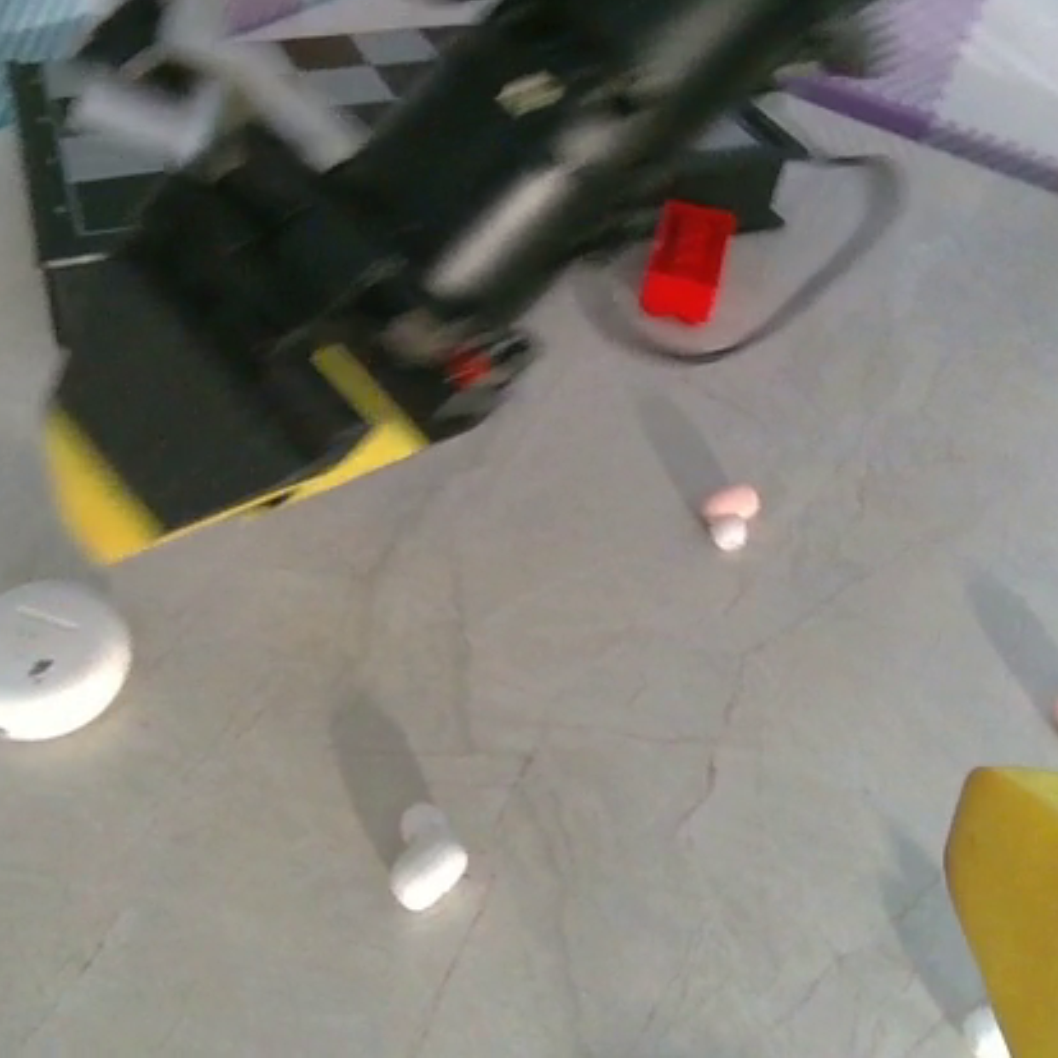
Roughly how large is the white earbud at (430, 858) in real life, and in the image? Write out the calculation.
True span ≈ 2.6 cm
Edge pixels: (420, 910), (440, 810)
Span in pixels = √((440 - 420)² + (910 - 810)²) = 102 px
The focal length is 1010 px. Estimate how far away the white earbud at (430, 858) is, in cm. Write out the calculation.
Distance from the camera = focal length · true span / span in pixels = 1010 · 2.6 / 102 = 25.7 cm
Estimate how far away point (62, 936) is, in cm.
25.0
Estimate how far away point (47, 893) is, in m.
0.257
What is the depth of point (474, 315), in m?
0.210
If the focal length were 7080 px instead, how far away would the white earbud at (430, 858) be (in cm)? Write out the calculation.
Distance from the camera = focal length · true span / span in pixels = 7080 · 2.6 / 102 = 180.5 cm
